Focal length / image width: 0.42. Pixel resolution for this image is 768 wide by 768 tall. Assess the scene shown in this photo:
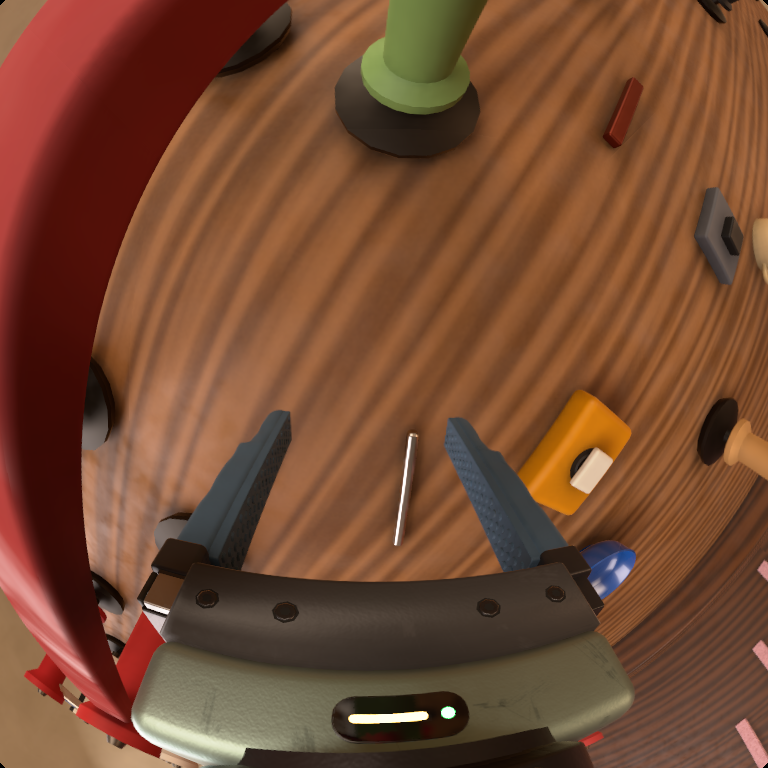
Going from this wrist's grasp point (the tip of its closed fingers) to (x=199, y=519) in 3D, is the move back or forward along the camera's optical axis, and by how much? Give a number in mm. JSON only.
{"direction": "back", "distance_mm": 90}

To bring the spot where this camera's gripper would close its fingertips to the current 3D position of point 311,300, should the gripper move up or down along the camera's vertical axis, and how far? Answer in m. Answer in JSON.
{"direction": "up", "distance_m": 0.086}

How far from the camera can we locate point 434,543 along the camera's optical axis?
31.2 cm

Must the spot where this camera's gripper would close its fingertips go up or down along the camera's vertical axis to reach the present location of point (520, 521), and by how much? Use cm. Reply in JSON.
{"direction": "down", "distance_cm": 1.9}

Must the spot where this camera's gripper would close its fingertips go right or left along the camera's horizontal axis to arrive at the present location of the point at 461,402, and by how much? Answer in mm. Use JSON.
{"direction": "right", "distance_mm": 72}

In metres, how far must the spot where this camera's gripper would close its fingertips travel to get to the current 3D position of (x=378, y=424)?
0.10

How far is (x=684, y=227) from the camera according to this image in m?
0.22

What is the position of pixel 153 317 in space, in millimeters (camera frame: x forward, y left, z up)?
(225, 197, 57)

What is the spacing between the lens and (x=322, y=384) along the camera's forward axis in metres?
0.25

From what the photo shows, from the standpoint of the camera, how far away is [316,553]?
1.009 ft

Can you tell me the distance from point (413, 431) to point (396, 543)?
0.12 meters

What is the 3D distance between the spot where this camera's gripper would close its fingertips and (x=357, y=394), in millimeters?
93

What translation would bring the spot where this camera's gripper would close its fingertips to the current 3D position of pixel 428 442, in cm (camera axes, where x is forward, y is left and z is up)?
(10.8, -4.6, -2.7)

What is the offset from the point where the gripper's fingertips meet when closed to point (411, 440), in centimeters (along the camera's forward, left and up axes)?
(9.4, -3.0, -2.2)

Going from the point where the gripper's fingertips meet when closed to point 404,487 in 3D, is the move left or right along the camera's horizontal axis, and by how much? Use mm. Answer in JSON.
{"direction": "right", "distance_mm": 26}

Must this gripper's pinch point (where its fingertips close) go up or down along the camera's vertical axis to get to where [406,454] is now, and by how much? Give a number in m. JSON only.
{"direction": "down", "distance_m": 0.035}

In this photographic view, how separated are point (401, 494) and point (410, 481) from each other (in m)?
0.02

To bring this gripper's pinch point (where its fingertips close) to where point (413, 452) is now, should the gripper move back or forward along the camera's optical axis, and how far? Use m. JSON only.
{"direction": "forward", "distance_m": 0.097}

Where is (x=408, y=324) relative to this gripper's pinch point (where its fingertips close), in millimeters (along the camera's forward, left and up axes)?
(76, -26, 68)
